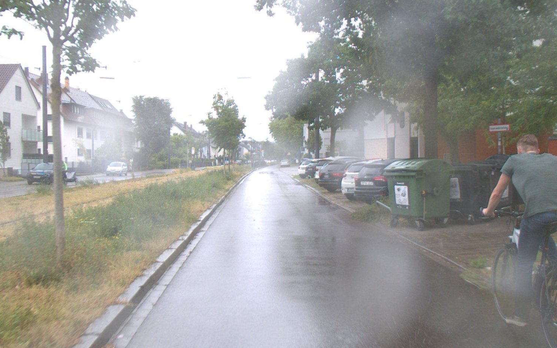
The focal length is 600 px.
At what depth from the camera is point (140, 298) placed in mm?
6632

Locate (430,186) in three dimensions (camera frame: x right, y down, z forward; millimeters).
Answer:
(3250, 248, 12898)

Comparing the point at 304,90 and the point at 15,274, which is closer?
the point at 15,274

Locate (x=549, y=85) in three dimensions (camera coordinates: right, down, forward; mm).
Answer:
(8946, -2795, 19962)

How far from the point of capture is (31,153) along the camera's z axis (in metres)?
65.9

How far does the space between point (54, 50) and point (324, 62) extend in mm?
32371

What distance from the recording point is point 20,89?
61.6 meters

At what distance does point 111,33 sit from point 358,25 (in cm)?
1453

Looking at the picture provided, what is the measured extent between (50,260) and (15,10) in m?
2.74

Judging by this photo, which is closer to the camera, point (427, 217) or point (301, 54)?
point (427, 217)

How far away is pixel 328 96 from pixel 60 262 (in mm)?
33559

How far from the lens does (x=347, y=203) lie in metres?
21.6

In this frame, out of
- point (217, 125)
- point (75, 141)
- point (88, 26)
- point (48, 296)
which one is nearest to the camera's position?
point (48, 296)

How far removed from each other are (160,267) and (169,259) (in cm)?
38

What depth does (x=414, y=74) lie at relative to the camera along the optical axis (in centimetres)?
1815

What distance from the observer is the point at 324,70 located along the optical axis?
38.8 metres

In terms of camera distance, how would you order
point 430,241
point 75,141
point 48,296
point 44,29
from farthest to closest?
point 75,141
point 430,241
point 44,29
point 48,296

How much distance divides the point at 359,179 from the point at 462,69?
5833mm

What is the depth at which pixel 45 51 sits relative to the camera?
24.4 ft

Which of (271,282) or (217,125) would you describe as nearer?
(271,282)

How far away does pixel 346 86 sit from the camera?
40989mm

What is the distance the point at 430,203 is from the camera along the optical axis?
1289 cm

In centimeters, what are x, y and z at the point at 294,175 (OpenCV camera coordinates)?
(142, 11, 5328)
